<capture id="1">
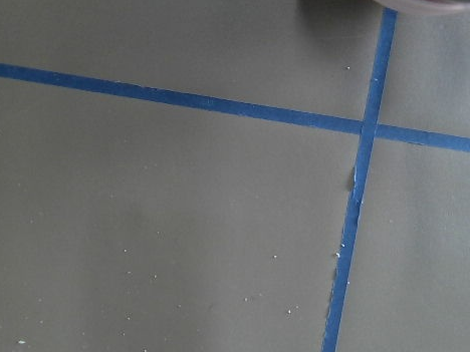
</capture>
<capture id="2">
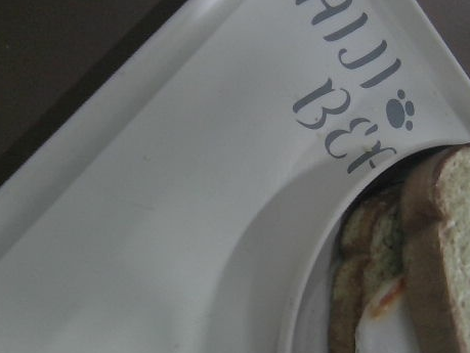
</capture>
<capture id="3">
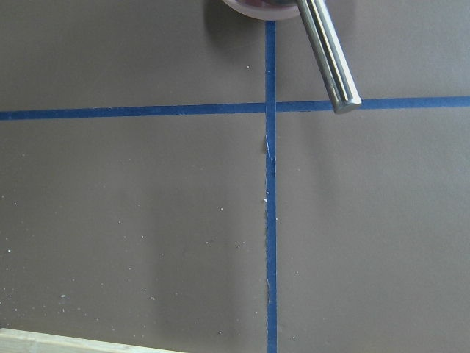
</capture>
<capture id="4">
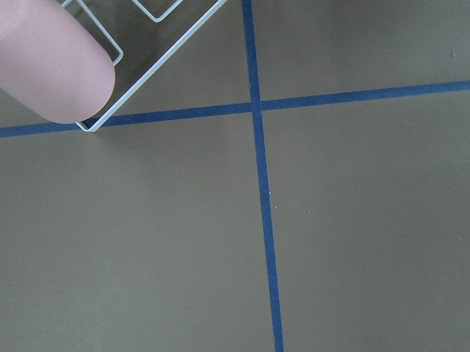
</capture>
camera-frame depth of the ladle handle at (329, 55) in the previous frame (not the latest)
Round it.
23 cm.
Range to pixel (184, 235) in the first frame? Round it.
35 cm.
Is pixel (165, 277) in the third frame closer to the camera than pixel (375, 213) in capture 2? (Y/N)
N.
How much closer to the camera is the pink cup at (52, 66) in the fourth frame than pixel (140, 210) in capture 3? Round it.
14 cm.
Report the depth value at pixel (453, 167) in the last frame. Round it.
35 cm.
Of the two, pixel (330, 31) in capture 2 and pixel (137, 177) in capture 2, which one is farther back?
Pixel (330, 31) in capture 2.
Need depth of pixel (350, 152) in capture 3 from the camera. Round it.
34 cm.
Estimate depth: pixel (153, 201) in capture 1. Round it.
35 cm.
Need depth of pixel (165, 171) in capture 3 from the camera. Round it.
36 cm.
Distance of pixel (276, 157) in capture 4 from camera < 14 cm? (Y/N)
N.
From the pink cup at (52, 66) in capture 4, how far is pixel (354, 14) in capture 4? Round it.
28 cm.
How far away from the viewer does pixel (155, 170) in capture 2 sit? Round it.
18 cm.
